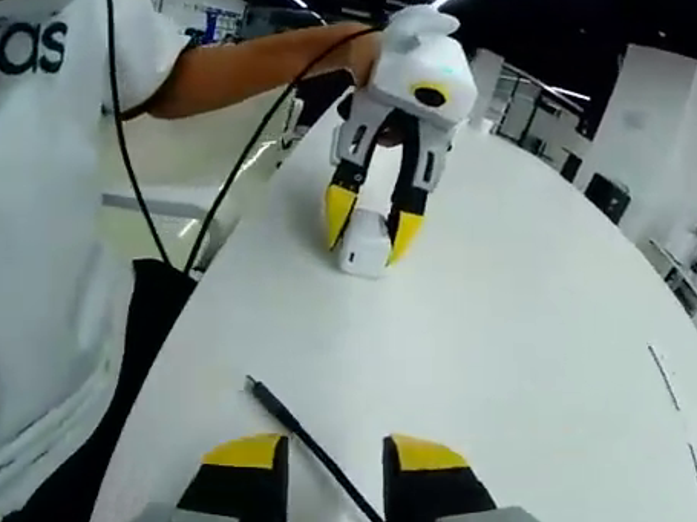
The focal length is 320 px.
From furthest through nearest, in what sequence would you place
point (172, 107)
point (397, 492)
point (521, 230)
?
point (521, 230) > point (172, 107) > point (397, 492)

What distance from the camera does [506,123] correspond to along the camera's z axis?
5.911 meters

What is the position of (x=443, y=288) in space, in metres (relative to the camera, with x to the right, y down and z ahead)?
(0.082, 0.023, 0.270)

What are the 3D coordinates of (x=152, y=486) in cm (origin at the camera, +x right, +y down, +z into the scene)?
(-8.6, 9.6, 9.6)

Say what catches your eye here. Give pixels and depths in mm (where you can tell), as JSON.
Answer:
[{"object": "adapter", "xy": [365, 250], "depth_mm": 245}, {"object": "cable", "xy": [314, 453]}]

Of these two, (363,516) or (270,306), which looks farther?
(270,306)

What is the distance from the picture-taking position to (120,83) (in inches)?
9.33

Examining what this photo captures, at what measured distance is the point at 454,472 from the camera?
75 mm

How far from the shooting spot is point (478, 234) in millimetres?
387

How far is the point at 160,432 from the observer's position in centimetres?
11.8

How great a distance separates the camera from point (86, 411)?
0.195 metres

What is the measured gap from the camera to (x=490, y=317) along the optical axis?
0.844ft

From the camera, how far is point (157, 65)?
0.254 metres

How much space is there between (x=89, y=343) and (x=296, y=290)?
0.214 metres

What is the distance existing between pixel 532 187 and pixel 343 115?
2.531 ft

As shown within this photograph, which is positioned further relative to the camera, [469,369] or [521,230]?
[521,230]

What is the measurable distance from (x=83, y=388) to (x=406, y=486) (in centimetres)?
29.9

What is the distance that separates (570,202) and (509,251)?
78.5 centimetres
